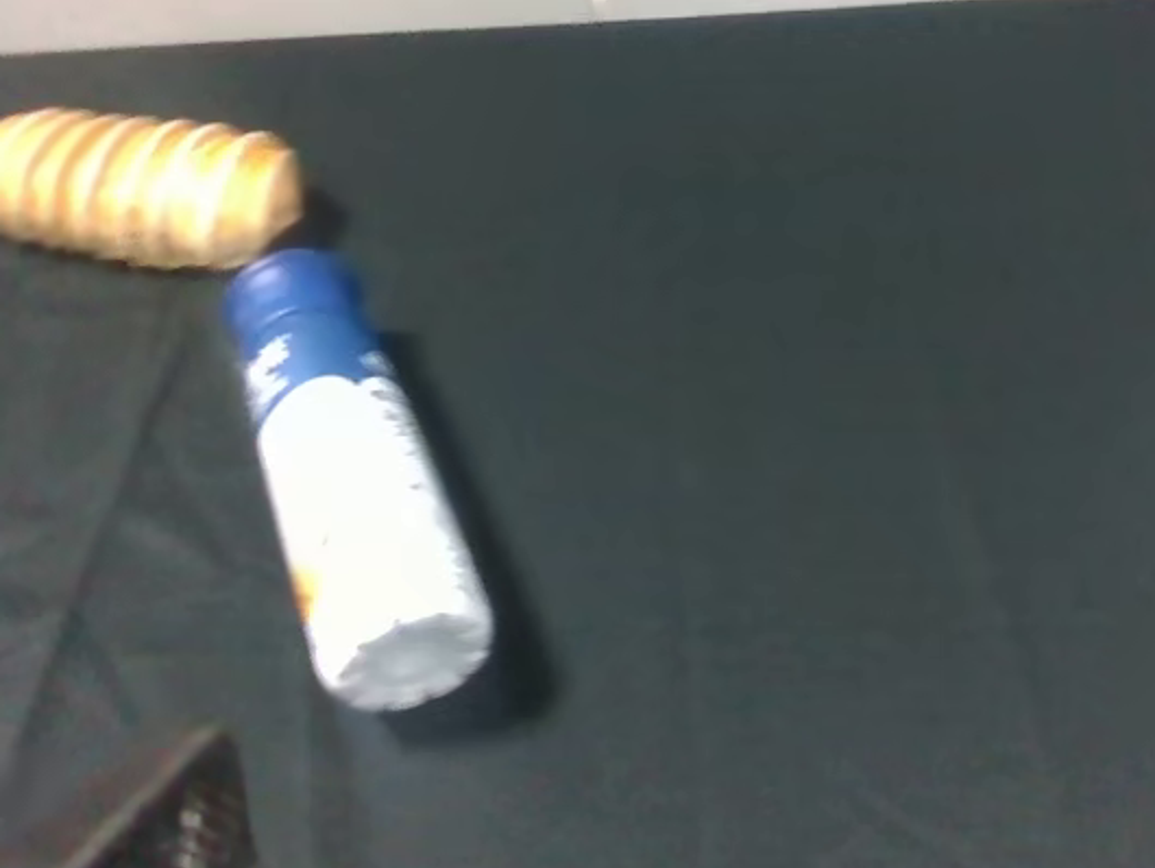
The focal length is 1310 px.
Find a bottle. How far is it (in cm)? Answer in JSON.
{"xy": [384, 576], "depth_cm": 36.3}
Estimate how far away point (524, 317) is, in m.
0.515
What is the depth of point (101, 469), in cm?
47.7
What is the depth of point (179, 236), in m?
0.524
